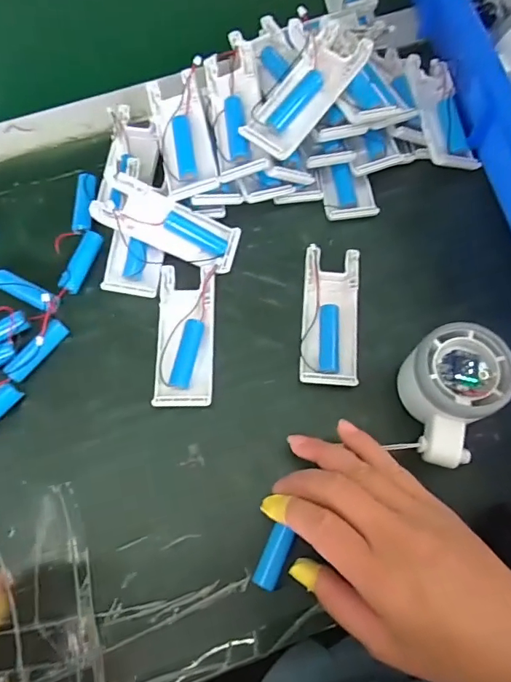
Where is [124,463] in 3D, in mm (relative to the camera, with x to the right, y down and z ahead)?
(-87, 81, 314)

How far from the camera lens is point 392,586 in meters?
0.229

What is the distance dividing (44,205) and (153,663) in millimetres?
339

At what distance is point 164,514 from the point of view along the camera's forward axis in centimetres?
30.8

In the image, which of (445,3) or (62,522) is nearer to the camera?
(62,522)

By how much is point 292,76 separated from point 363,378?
224 millimetres

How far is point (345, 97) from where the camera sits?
345mm

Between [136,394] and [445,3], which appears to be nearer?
[136,394]

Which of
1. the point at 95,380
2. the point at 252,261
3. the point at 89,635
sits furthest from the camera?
the point at 252,261

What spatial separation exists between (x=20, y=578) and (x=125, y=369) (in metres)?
0.143

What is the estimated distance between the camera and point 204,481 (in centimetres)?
31.1

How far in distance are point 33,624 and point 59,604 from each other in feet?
0.056

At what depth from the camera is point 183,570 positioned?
296 millimetres

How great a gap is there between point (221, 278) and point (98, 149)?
0.506 ft

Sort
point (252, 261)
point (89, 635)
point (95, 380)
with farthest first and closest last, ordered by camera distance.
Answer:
point (252, 261), point (95, 380), point (89, 635)

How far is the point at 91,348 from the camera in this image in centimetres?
34.1

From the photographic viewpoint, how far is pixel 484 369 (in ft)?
0.939

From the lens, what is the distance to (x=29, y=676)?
272mm

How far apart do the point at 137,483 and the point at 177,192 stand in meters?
0.209

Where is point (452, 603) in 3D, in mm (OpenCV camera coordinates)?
(94, 125, 224)

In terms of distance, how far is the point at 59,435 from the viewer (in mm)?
319

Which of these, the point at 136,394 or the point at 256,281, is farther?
the point at 256,281

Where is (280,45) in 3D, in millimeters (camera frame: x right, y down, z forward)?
(20, -239, 381)
